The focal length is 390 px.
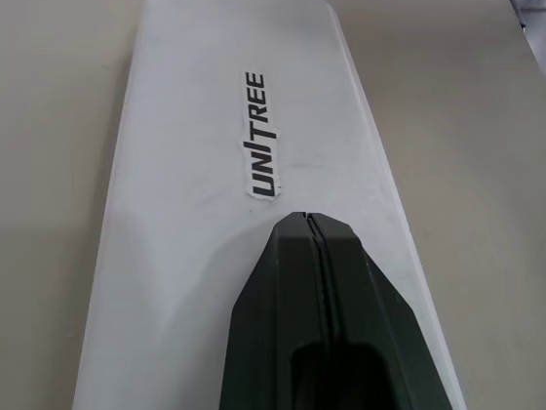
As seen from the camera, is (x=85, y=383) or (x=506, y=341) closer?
(x=85, y=383)

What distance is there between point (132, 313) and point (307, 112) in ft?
0.257

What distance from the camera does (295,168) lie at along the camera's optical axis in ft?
0.364

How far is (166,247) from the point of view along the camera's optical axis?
94mm

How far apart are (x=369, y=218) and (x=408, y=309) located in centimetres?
4.2

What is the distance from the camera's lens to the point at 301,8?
0.497ft

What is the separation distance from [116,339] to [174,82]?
8.1 cm

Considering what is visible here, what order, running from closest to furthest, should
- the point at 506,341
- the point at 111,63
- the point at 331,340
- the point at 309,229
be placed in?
the point at 331,340 < the point at 309,229 < the point at 506,341 < the point at 111,63

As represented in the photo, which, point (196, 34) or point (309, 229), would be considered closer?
point (309, 229)

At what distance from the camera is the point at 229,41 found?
0.137 meters

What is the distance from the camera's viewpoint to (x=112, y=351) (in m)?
0.081

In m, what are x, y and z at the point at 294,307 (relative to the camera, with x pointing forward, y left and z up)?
(0.061, -0.003, -0.016)

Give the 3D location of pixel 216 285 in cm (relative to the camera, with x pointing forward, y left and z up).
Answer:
(9.0, 1.3, -1.9)

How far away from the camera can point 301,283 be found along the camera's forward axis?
2.52 inches

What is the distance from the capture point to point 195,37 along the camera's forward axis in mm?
136

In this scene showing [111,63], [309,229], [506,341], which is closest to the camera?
[309,229]

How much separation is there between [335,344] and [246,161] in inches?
2.52

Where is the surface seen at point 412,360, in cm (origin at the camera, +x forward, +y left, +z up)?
(5.8, -2.1, -2.3)

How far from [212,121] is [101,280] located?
56 mm

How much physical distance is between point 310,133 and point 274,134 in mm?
11

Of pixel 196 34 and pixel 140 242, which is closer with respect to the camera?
pixel 140 242

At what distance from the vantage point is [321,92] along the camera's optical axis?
0.130 metres

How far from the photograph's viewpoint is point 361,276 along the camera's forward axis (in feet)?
0.219
